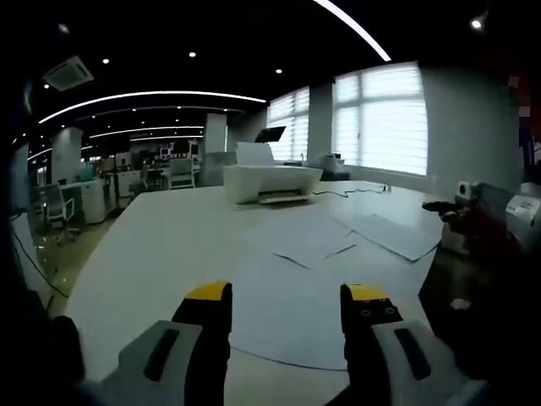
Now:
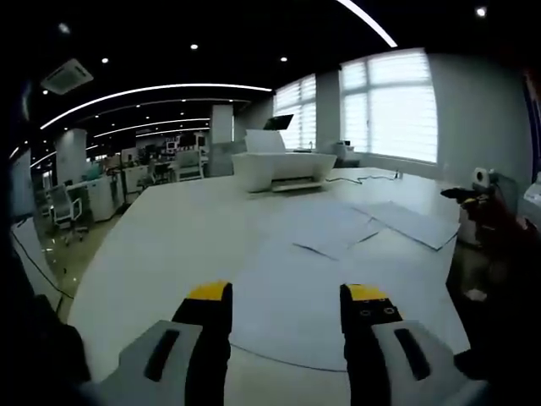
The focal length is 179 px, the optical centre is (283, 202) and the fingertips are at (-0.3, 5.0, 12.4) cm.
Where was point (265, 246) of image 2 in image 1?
[248, 255]
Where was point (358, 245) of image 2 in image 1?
[335, 256]
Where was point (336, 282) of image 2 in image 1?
[320, 289]
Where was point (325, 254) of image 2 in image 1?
[301, 264]
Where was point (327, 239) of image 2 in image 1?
[307, 250]
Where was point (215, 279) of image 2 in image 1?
[212, 280]
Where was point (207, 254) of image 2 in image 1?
[196, 260]
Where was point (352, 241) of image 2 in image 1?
[330, 252]
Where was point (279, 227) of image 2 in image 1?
[262, 237]
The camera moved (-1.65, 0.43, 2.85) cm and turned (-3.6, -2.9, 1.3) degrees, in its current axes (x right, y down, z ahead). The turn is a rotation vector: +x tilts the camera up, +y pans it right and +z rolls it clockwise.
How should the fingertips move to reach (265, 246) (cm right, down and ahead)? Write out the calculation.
Match in image 1: (248, 255)
Lens distortion: small
Corrected for the turn = (248, 255) rotated by (3.6, 2.9, -1.3) degrees = (259, 243)
Parallax in x = 259 - 265 = -6 px, too small to triangulate
Depth: about 30.4 cm
Right of the camera: about -3.2 cm
Down from the camera: about 7.7 cm
From the fingertips = (right, down, depth) - fingertips = (-3.2, 7.7, 30.4) - (-0.3, 5.0, 12.4) = (-2.9, 2.7, 18.0) cm
Between the fingers? no
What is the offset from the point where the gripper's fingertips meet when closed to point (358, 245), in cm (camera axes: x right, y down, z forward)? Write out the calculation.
Match in image 1: (335, 256)
Lens distortion: too large to triangulate
Depth: about 29.9 cm
Right of the camera: about 13.8 cm
Down from the camera: about 7.9 cm
From the fingertips = (right, down, depth) - fingertips = (13.8, 7.9, 29.9) - (-0.3, 5.0, 12.4) = (14.1, 2.9, 17.5) cm
Between the fingers? no
